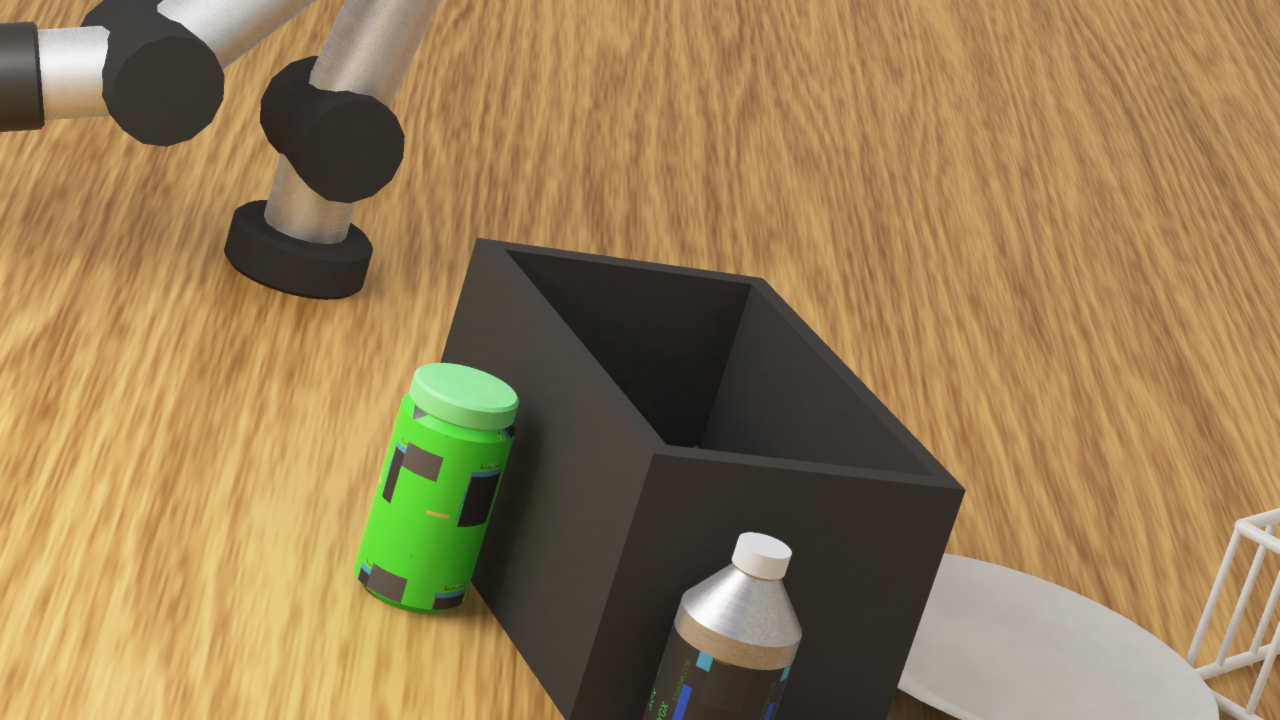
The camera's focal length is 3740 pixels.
> Compute the depth of the plate seen at (x=1041, y=654) in camera coordinates. I need it in feet.
7.8
> between the jar seen at (x=437, y=488) and point (x=636, y=226) which is further from camera
point (x=636, y=226)
> Compute the depth of point (x=863, y=323) in camera coordinates. I need it in feet.
9.5
> Which is closest to the camera between point (x=535, y=148) and point (x=517, y=362)?
point (x=517, y=362)
> What's the depth to the bottle seen at (x=730, y=641) in feet?
6.6
